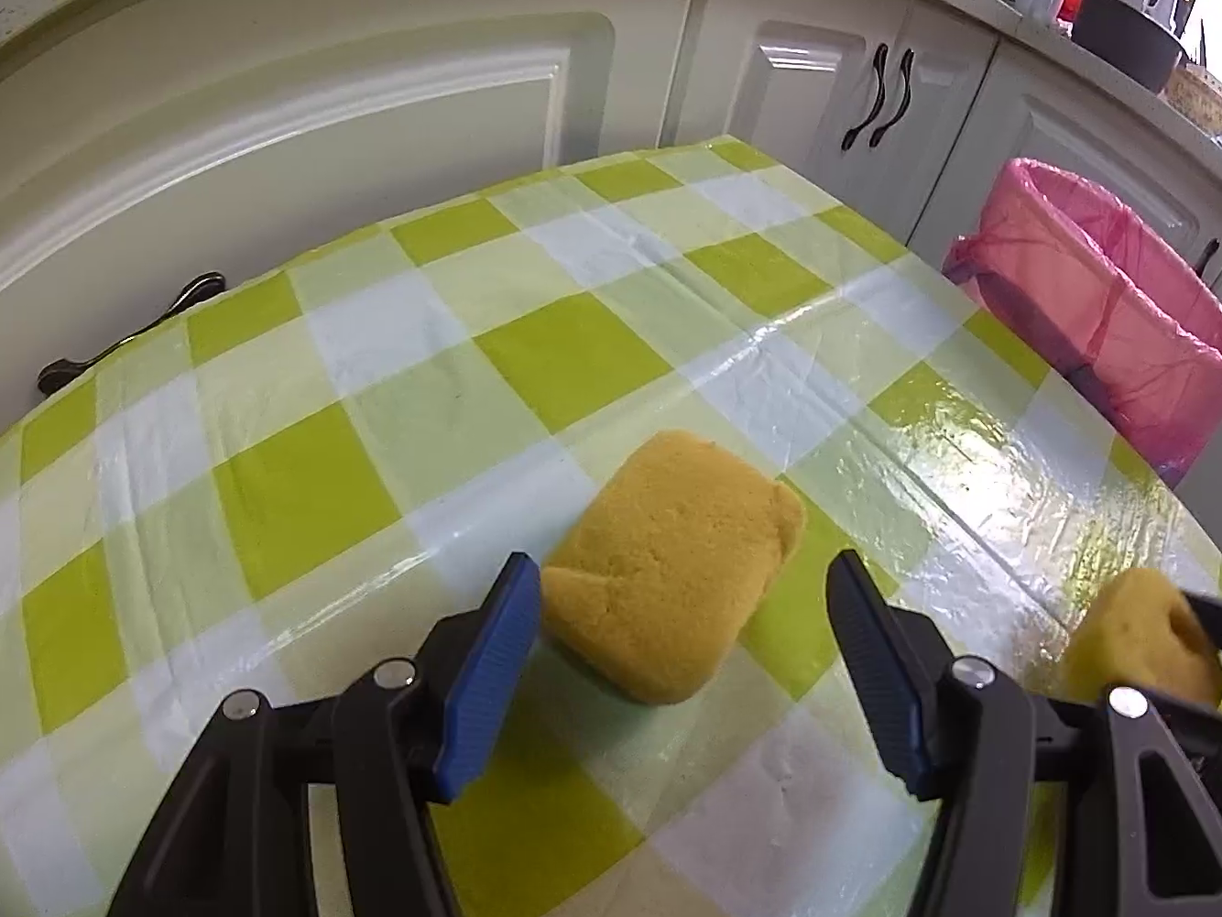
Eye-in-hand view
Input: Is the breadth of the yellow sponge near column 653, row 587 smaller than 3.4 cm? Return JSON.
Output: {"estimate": false}
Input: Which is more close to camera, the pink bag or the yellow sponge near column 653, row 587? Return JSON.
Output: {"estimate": "yellow sponge"}
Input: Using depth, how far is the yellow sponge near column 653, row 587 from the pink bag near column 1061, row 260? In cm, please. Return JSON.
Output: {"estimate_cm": 29.8}
